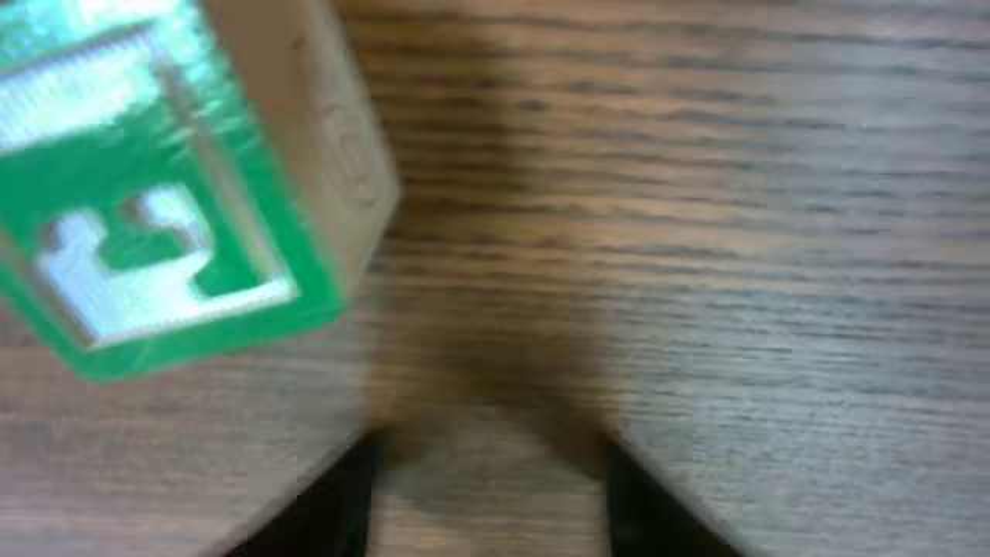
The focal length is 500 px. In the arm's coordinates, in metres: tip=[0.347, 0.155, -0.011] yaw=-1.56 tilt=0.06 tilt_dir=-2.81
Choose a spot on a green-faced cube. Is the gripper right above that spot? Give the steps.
Green-faced cube: pixel (201, 186)
Where the gripper would land: (488, 460)
Offset right in the picture ≈ -0.027 m
Offset up in the picture ≈ 0.060 m
Picture right, in the arm's axes = (cos(yaw), sin(yaw)) = (cos(-1.56), sin(-1.56)) = (0.011, -1.000)
Picture up, in the arm's axes = (-sin(yaw), cos(yaw)) = (1.000, 0.011)
Move = offset right · picture right + offset up · picture up = -0.027 · (0.011, -1.000) + 0.060 · (1.000, 0.011) = (0.060, 0.028) m
Target = tip + move = (0.347, 0.155) + (0.060, 0.028) = (0.407, 0.183) m
Distance to move = √(0.060² + 0.028²) = 0.066 m
Lined up (within 0.02 m)? 0.066 ≥ 0.02, so no
